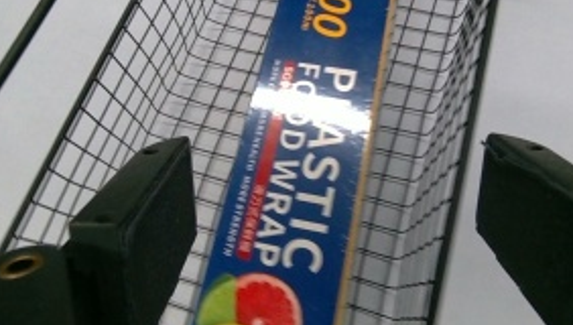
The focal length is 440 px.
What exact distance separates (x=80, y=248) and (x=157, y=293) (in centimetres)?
1.7

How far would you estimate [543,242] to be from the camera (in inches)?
2.90

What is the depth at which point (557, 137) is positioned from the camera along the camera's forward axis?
0.222 metres

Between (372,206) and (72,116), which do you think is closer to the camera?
(72,116)

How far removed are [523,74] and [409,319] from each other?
0.144 meters

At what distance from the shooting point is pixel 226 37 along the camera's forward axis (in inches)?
10.37

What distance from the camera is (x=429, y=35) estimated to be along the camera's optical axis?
247 mm

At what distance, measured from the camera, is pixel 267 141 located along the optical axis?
17.9 cm

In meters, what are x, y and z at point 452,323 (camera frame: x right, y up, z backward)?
(0.076, -0.073, -0.203)

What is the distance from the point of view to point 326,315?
0.157 metres

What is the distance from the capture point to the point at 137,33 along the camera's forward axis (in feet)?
0.895

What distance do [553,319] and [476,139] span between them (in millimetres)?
169

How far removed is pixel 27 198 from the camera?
16.2 centimetres

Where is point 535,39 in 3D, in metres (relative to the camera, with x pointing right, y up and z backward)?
(0.140, 0.069, -0.239)

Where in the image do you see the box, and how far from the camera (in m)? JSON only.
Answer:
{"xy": [317, 124], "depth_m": 0.178}

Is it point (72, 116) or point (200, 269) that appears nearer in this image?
point (72, 116)

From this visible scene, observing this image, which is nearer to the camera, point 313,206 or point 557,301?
point 557,301

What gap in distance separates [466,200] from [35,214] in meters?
0.226
